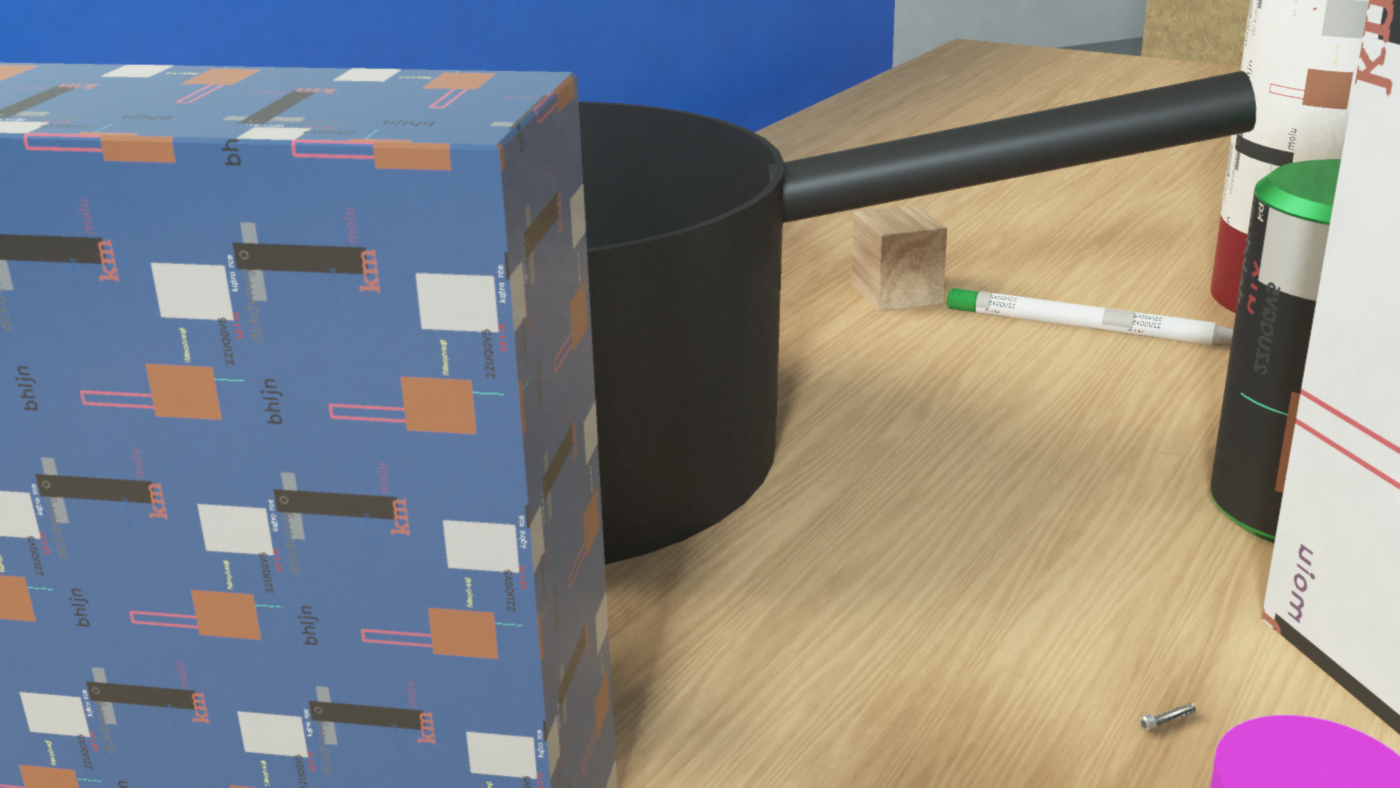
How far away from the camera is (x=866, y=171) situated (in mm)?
521

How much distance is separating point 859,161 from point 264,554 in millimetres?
291

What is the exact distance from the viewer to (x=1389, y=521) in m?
0.399

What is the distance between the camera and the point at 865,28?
126.6 cm

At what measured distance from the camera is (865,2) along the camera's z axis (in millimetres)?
1256

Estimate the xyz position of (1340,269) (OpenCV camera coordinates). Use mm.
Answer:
(178, -35, 403)

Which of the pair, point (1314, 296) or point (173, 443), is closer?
point (173, 443)

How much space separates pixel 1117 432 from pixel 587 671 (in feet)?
1.017

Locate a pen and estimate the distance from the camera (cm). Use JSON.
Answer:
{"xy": [1089, 317], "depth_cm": 67.2}

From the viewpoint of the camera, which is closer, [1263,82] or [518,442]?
[518,442]

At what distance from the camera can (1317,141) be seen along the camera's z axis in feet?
2.085

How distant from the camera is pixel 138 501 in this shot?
0.300m

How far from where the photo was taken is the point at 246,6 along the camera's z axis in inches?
27.31

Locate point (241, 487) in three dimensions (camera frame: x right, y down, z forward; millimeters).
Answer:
(-93, 19, 294)

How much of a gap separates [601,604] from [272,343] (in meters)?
0.115

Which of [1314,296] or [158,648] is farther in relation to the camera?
[1314,296]

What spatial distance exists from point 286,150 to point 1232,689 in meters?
0.315

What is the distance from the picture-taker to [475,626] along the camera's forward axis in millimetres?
300
